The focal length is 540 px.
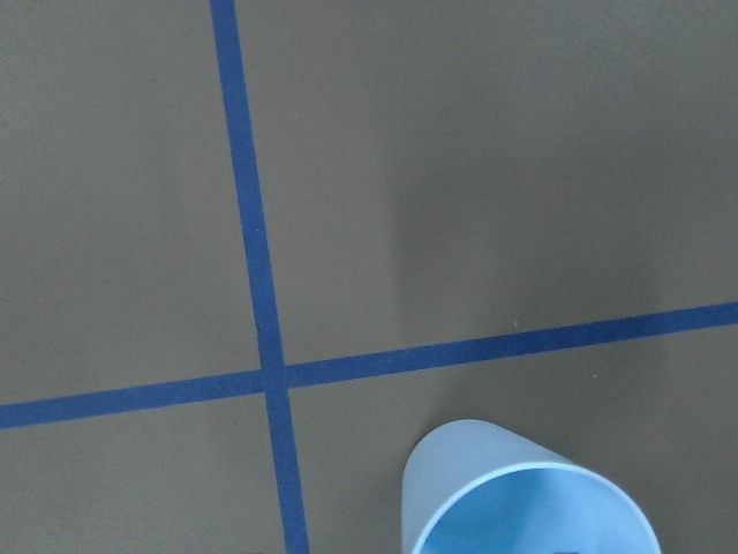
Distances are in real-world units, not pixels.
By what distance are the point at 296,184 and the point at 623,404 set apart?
17.7 centimetres

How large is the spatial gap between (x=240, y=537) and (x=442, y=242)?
156 millimetres

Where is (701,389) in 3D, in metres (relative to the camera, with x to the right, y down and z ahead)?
(0.153, 0.051, 0.246)

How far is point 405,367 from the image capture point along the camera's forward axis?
0.236m

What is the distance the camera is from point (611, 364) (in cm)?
24.2

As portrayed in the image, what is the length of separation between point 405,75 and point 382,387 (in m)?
0.135

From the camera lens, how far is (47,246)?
0.731 ft

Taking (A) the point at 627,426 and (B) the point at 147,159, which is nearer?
(B) the point at 147,159

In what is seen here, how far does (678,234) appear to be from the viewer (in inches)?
9.52

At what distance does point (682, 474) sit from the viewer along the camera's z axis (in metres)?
0.247

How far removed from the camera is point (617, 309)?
0.241m

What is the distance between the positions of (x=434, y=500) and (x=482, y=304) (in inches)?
3.85

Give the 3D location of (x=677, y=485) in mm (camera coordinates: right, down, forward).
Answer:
(143, 96, 247)

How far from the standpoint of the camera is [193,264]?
0.745 ft

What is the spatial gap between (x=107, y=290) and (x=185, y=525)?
107 millimetres

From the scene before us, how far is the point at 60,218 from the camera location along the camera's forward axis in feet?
0.730

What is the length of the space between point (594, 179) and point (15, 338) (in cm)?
25.8

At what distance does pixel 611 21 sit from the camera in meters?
0.236

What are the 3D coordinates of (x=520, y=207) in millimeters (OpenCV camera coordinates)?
(67, -32, 236)
